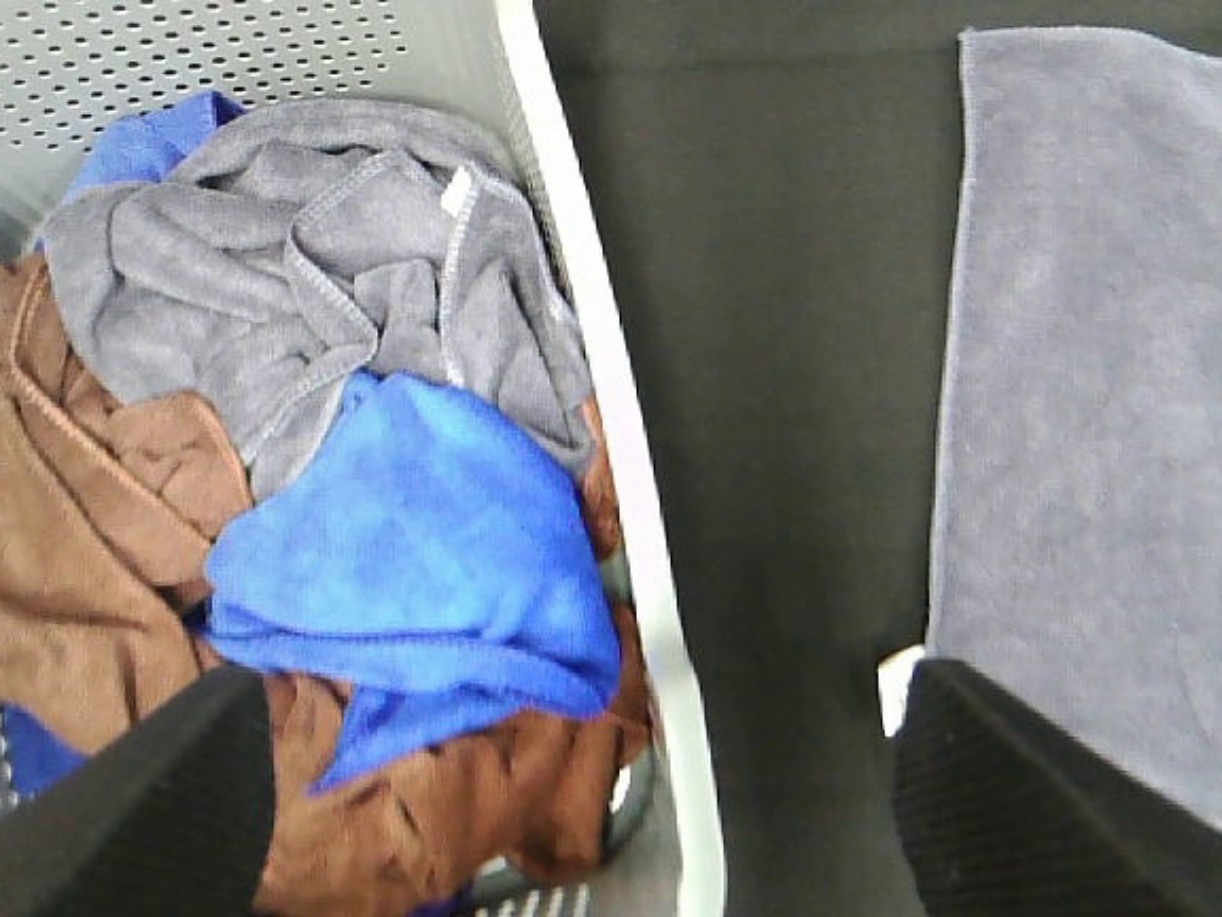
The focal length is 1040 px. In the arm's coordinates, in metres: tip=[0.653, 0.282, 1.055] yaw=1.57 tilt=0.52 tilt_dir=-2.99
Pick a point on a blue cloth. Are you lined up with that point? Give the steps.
Blue cloth: at (419, 550)
Spot straight below the gripper: (627, 661)
Offset right in the image ≈ -0.076 m
Offset up in the image ≈ 0.038 m
Image right, in the arm's axes = (cos(yaw), sin(yaw)) = (cos(1.57), sin(1.57)) = (0.001, 1.000)
Image up, in the arm's axes = (-sin(yaw), cos(yaw)) = (-1.000, 0.001)
Move = offset right × image right + offset up × image up = -0.076 × (0.001, 1.000) + 0.038 × (-1.000, 0.001) = (-0.038, -0.076) m
New position = tip + move = (0.653, 0.282) + (-0.038, -0.076) = (0.615, 0.206) m
Length of the move = √((-0.038)² + (-0.076)²) = 0.085 m
Lined up (within 0.02 m)? 0.085 ≥ 0.02, so no
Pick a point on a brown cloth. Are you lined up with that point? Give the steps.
Brown cloth: at (58, 533)
Spot straight below the gripper: (627, 661)
Offset right in the image ≈ -0.207 m
Offset up in the image ≈ 0.043 m
Image right, in the arm's axes = (cos(yaw), sin(yaw)) = (cos(1.57), sin(1.57)) = (0.001, 1.000)
Image up, in the arm's axes = (-sin(yaw), cos(yaw)) = (-1.000, 0.001)
Move = offset right × image right + offset up × image up = -0.207 × (0.001, 1.000) + 0.043 × (-1.000, 0.001) = (-0.043, -0.207) m
New position = tip + move = (0.653, 0.282) + (-0.043, -0.207) = (0.610, 0.075) m
Length of the move = √((-0.043)² + (-0.207)²) = 0.211 m
Lined up (within 0.02 m)? 0.211 ≥ 0.02, so no
